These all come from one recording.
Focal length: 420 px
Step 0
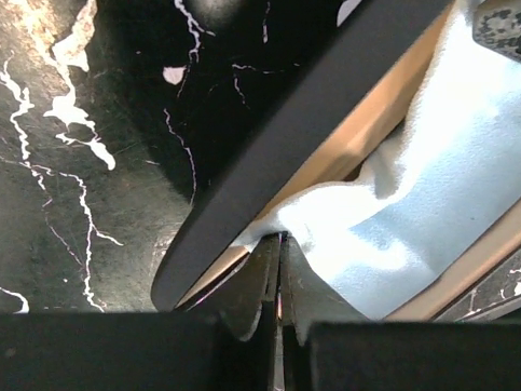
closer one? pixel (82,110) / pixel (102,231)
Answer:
Weighing pixel (82,110) against pixel (102,231) for camera distance, the nearer is pixel (82,110).
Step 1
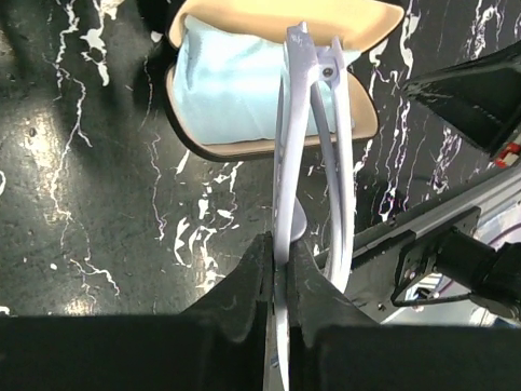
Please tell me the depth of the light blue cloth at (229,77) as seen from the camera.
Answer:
The distance between the lens and the light blue cloth at (229,77) is 23.6 centimeters.
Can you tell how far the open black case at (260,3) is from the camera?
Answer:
In this image, the depth of the open black case at (260,3) is roughly 20.8 centimeters.
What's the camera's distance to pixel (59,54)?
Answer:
Measured from the camera, pixel (59,54) is 19.2 centimeters away.
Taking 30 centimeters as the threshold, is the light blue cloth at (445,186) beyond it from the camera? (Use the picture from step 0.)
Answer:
no
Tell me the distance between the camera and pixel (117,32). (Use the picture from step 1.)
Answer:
The camera's distance to pixel (117,32) comes out to 20.4 centimeters.
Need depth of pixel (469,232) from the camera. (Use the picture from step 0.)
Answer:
The depth at pixel (469,232) is 16.0 centimeters.
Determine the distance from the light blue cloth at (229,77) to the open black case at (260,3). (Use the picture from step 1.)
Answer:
The distance of the light blue cloth at (229,77) from the open black case at (260,3) is about 4.4 centimeters.
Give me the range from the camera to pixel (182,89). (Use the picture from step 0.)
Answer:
The camera sees pixel (182,89) at a depth of 12.4 centimeters.
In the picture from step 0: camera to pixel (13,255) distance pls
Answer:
Measured from the camera, pixel (13,255) is 14.3 centimeters away.
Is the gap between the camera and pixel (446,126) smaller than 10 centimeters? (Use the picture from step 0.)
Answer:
no
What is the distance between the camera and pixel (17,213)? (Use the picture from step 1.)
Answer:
Pixel (17,213) has a depth from the camera of 20.8 centimeters.
